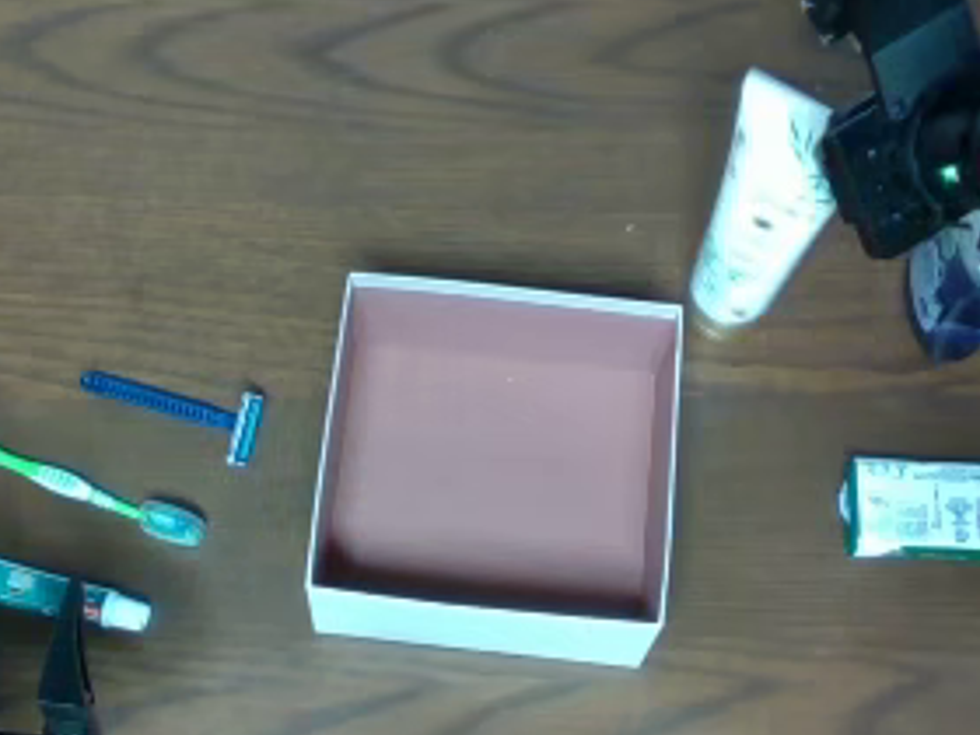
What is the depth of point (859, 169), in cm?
71.8
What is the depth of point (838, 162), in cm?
72.1
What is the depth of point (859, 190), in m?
0.720
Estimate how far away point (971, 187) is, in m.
0.677
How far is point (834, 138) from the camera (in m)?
0.716
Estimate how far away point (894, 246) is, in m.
0.728
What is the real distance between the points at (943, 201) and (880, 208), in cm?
2.8
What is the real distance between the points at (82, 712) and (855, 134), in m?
0.428
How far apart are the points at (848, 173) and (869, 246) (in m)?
0.038
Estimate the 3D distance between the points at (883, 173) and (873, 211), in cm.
1.8
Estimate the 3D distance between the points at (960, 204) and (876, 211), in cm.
3.8
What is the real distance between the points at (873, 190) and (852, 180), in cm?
1.2
